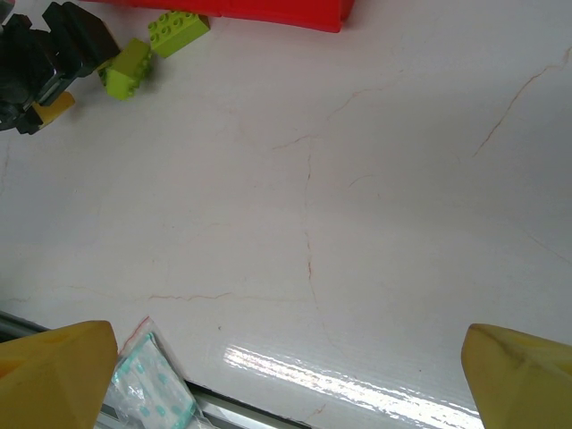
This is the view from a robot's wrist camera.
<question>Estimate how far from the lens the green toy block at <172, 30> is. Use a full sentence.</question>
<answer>The distance between the lens and the green toy block at <172, 30> is 35.6 cm.</answer>
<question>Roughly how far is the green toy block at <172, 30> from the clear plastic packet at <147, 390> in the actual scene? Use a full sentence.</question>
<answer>Measured point to point, the green toy block at <172, 30> and the clear plastic packet at <147, 390> are 35.6 cm apart.</answer>
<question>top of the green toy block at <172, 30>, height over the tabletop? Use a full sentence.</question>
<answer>Measured up from the tabletop, the highest point of the green toy block at <172, 30> is at 2.4 cm.</answer>
